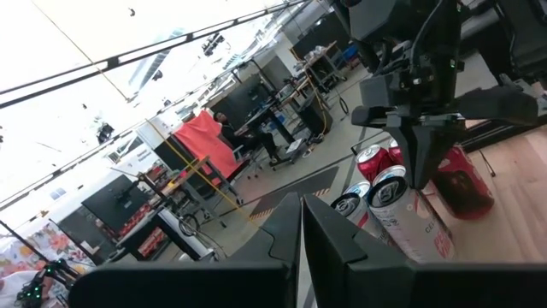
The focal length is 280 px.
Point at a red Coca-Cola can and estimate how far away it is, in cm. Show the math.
Pixel: (373, 159)
Endpoints: (360, 170), (387, 150)
Size in pixels = sqrt((387 - 360)**2 + (170 - 150)**2) = 34 px
Actual size ~ 6.2 cm
Distance = focal length * actual size / size in pixels = 280 * 6.2 / 34 = 51.1 cm
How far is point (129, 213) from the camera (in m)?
2.88
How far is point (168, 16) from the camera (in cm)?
385.0
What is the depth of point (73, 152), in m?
4.11
